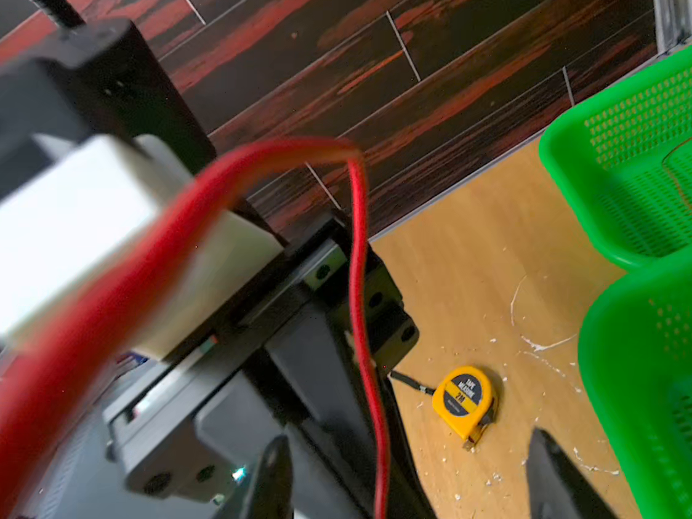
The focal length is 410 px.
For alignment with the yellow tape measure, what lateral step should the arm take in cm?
6.1 centimetres right
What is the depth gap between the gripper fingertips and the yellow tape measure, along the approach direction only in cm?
22.7 centimetres
